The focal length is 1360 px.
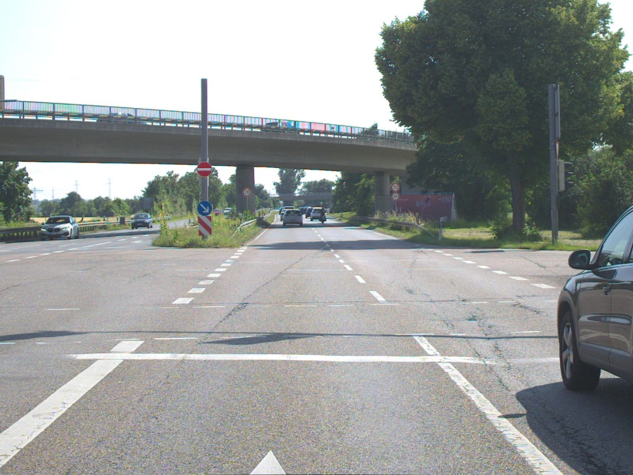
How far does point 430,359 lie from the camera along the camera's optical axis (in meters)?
13.7

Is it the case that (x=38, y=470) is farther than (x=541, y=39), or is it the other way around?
(x=541, y=39)

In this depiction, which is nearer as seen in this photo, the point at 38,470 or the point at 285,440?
the point at 38,470

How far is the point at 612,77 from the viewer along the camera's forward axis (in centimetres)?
6115

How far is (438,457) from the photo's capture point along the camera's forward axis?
8.35 metres

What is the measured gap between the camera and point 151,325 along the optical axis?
17125 millimetres

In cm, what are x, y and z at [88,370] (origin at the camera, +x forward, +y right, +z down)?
(1241, -209, 121)

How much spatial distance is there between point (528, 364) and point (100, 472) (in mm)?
6606

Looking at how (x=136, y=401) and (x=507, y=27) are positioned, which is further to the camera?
(x=507, y=27)

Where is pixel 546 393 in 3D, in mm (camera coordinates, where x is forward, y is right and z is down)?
(11393, 1927, 1300)

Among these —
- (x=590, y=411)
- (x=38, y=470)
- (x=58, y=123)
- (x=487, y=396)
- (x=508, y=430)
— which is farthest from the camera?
(x=58, y=123)

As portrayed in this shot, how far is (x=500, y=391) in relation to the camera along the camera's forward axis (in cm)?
1128

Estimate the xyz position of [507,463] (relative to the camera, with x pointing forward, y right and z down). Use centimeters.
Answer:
(817, 115, 135)

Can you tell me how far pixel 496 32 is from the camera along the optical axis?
60761 millimetres

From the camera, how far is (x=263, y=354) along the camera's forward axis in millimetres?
13862

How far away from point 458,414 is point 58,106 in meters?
71.6

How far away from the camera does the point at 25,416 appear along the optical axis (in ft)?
31.8

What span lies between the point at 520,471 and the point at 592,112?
174ft

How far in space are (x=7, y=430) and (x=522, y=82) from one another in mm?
51100

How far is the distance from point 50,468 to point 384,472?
1.93 meters

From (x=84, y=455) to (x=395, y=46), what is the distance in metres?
55.5

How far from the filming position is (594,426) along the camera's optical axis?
9.68m

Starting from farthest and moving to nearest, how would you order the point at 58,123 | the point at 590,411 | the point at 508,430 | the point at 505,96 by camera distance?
1. the point at 58,123
2. the point at 505,96
3. the point at 590,411
4. the point at 508,430
